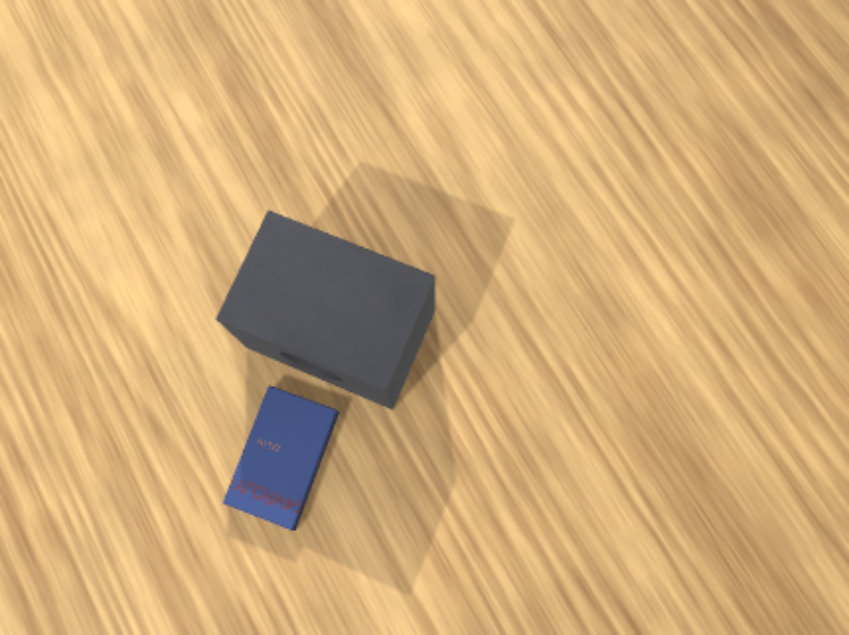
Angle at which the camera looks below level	77 deg
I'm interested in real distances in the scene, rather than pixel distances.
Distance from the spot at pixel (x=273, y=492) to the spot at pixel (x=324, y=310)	11.9 cm
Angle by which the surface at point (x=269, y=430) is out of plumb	90 deg
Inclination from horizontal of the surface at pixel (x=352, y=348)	0 deg
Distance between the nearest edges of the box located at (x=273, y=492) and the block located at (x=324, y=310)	1.4 cm
